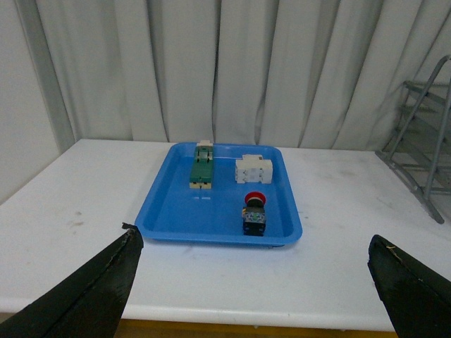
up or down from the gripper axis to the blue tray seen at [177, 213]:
down
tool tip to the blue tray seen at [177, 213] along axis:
0.33 m
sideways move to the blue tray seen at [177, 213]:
0.09 m to the left
